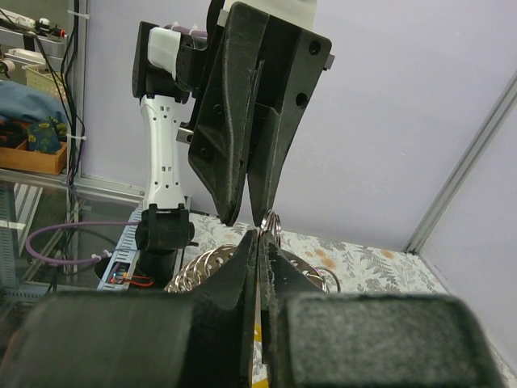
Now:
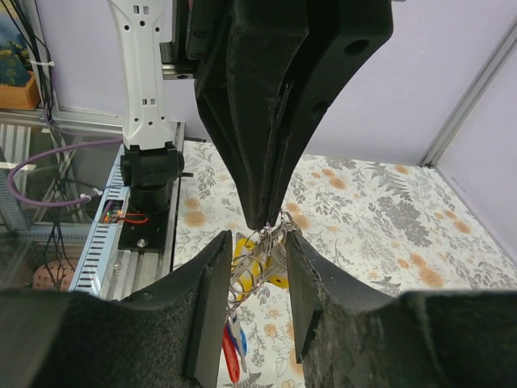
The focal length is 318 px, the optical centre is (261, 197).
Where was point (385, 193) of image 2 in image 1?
[373, 275]
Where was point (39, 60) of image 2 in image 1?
[75, 134]
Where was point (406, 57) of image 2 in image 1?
[389, 157]
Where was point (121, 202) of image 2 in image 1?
[128, 265]
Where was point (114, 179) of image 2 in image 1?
[123, 242]
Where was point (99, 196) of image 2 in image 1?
[108, 257]
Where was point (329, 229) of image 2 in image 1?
hidden
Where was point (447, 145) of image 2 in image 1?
[429, 235]
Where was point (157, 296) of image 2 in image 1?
on the gripper
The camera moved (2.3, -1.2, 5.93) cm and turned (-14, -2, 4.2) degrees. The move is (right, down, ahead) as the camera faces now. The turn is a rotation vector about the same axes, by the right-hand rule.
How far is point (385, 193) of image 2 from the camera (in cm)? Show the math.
Same point in image 1: (373, 275)
Lens distortion: small
Corrected for the turn = (373, 275) rotated by (14, 2, -4.2) degrees = (385, 188)
Shift in y = 188 - 193 = -5 px, too small to triangulate
Depth by eye ≈ 75.8 cm
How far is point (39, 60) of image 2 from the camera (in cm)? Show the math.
Same point in image 1: (75, 134)
Lens distortion: small
Corrected for the turn = (75, 134) rotated by (14, 2, -4.2) degrees = (69, 65)
Shift in x = 69 - 39 = 30 px
Pixels from centre = 69 - 261 = -192 px
Depth = (focal length × move right - pixels from centre × move ahead) / shift = (318 × 2.3 - (-192) × 5.93) / 30 = (731.4 - (-1138.56)) / 30 = 1869.96 / 30 = 62.3 cm
